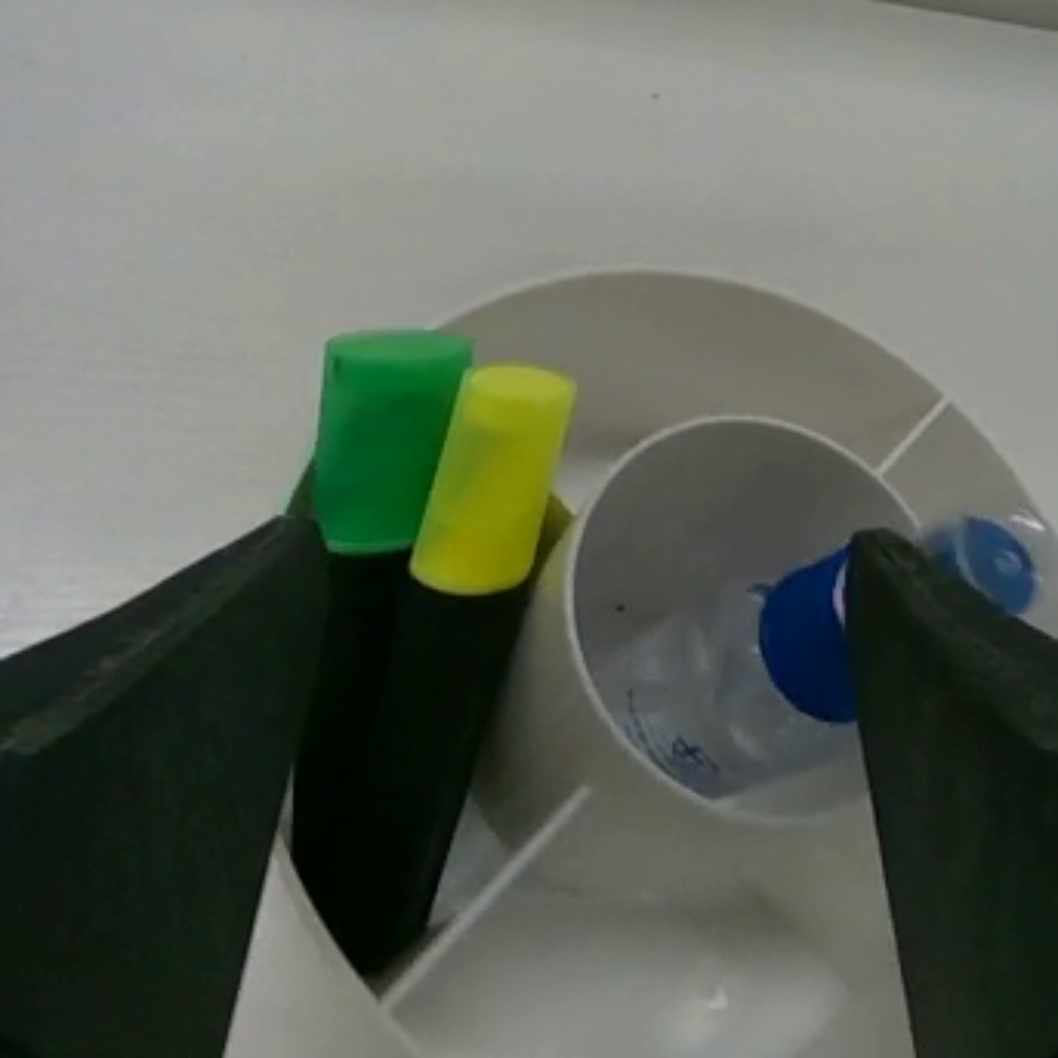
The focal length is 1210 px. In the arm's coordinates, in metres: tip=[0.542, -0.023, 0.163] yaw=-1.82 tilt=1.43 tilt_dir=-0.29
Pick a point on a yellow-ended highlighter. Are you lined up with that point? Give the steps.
Yellow-ended highlighter: pixel (476, 593)
Going straight down, the gripper lands at: (509, 659)
Offset right in the image ≈ -0.007 m
Offset up in the image ≈ 0.007 m
Image right, in the arm's axes = (cos(yaw), sin(yaw)) = (cos(-1.82), sin(-1.82)) = (-0.247, -0.969)
Image up, in the arm's axes = (-sin(yaw), cos(yaw)) = (0.969, -0.247)
Move = offset right × image right + offset up × image up = -0.007 × (-0.247, -0.969) + 0.007 × (0.969, -0.247) = (0.009, 0.005) m
Goal = tip + move = (0.542, -0.023) + (0.009, 0.005) = (0.551, -0.018) m
Distance to move = √(0.009² + 0.005²) = 0.010 m
Lined up (within 0.02 m)? 0.010 < 0.02, so yes
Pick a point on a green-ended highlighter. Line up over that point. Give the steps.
Green-ended highlighter: pixel (384, 581)
Going straight down, the gripper lands at: (509, 659)
Offset right in the image ≈ -0.020 m
Offset up in the image ≈ 0.010 m
Image right, in the arm's axes = (cos(yaw), sin(yaw)) = (cos(-1.82), sin(-1.82)) = (-0.247, -0.969)
Image up, in the arm's axes = (-sin(yaw), cos(yaw)) = (0.969, -0.247)
Move = offset right × image right + offset up × image up = -0.020 × (-0.247, -0.969) + 0.010 × (0.969, -0.247) = (0.015, 0.017) m
Goal = tip + move = (0.542, -0.023) + (0.015, 0.017) = (0.557, -0.006) m
Distance to move = √(0.015² + 0.017²) = 0.023 m
Lined up before the move (within 0.02 m)? 0.023 ≥ 0.02, so no
